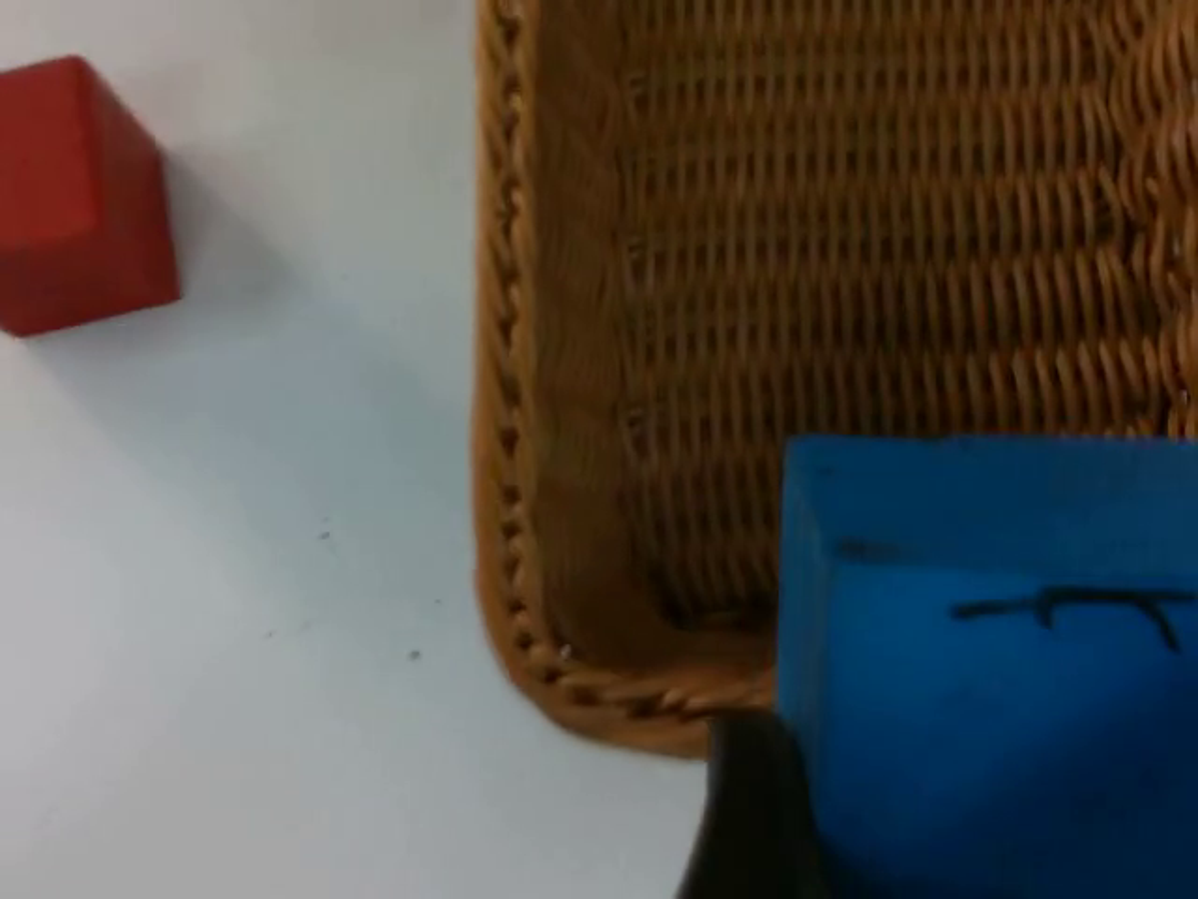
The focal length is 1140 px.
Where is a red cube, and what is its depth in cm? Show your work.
Location: (85, 216)
Endpoints: (89, 68), (89, 321)
Size in the image = 321 - 68 = 253 px
Physical size ≈ 6.6 cm
Distance from the camera = focal length × physical size / size in the image = 1140 × 6.6 / 253 = 29.7 cm
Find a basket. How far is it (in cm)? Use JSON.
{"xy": [772, 220], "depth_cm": 30.7}
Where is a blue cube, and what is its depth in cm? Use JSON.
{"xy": [987, 628], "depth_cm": 8.8}
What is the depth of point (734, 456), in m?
0.292
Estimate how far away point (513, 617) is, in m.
0.231
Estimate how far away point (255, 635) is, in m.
0.299
